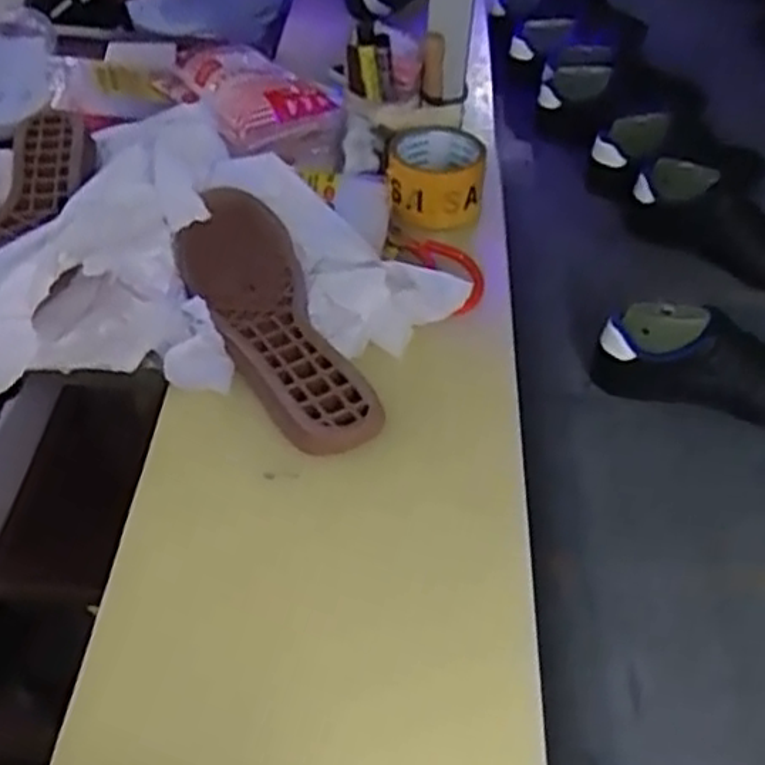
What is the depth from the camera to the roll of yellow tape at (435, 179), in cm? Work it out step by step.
Edge pixels: (435, 127), (435, 232)
Actual size across the line of sight ≈ 9.9 cm
Size in the image = 232 − 127 = 105 px
Focal length ≈ 880 px
Depth = focal length × actual size ÷ size in the image = 880 × 9.9 ÷ 105 = 83.0 cm
